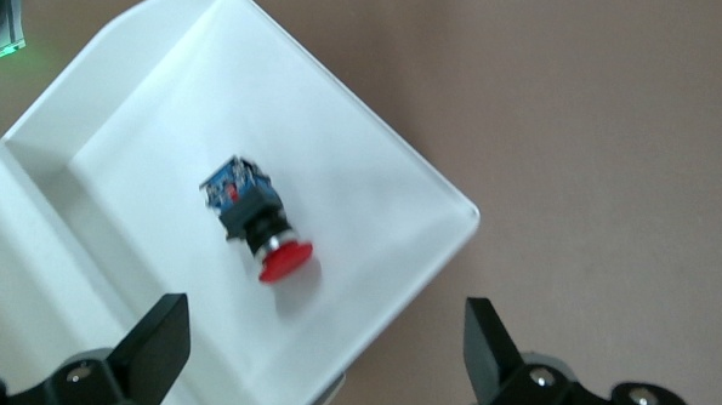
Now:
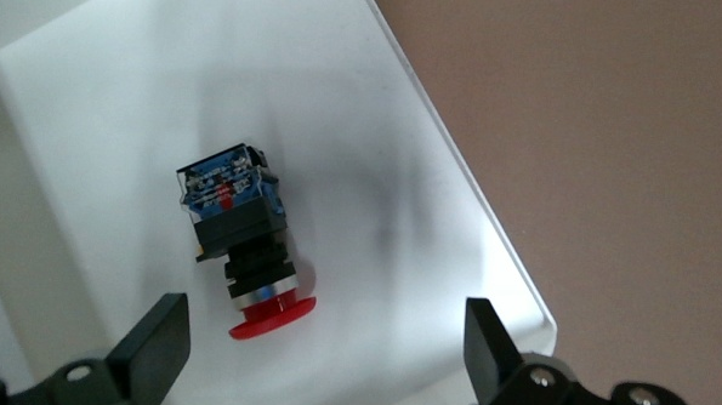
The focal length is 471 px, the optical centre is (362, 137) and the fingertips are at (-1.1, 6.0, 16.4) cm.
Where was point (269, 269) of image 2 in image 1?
[272, 228]
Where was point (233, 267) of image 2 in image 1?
[249, 235]
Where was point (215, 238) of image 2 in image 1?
[233, 221]
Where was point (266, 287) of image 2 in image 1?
[274, 241]
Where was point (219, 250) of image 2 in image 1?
[237, 228]
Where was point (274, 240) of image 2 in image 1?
[272, 210]
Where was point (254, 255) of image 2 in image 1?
[260, 222]
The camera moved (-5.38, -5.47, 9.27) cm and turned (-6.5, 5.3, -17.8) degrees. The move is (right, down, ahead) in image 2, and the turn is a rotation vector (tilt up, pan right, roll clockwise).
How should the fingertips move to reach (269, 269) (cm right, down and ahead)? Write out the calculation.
Match in image 1: (272, 228)
Lens distortion: small
Corrected for the turn = (272, 228) rotated by (6.5, -5.3, 17.8) degrees = (212, 137)
Parallax in y = 137 - 269 = -132 px
Pixels from centre = 137 - 137 = 0 px
Depth = (focal length * move down - pixels from centre * move ahead) / parallax = (471 * (-5.47) - 0 * 9.27) / (-132) = (-2576.37 - 0) / (-132) = -2576.37 / (-132) = 19.5 cm
Right of the camera = (x - centre x) * depth / focal length = (269 - 362) * 19.5 / 471 = -3.9 cm
Down from the camera = (y - centre y) * depth / focal length = (269 - 137) * 19.5 / 471 = 5.5 cm
Offset = (right, down, depth) - fingertips = (-3.9, 5.5, 19.5) - (-1.1, 6.0, 16.4) = (-2.8, -0.5, 3.1) cm
Is that point where the fingertips would close? no
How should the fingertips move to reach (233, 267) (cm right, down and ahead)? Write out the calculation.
Match in image 1: (249, 235)
Lens distortion: small
Corrected for the turn = (249, 235) rotated by (6.5, -5.3, 17.8) degrees = (187, 137)
Parallax in y = 137 - 267 = -130 px
Pixels from centre = 137 - 137 = 0 px
Depth = (focal length * move down - pixels from centre * move ahead) / parallax = (471 * (-5.47) - 0 * 9.27) / (-130) = (-2576.37 - 0) / (-130) = -2576.37 / (-130) = 19.8 cm
Right of the camera = (x - centre x) * depth / focal length = (233 - 362) * 19.8 / 471 = -5.4 cm
Down from the camera = (y - centre y) * depth / focal length = (267 - 137) * 19.8 / 471 = 5.5 cm
Offset = (right, down, depth) - fingertips = (-5.4, 5.5, 19.8) - (-1.1, 6.0, 16.4) = (-4.3, -0.5, 3.4) cm
Is that point where the fingertips would close? no
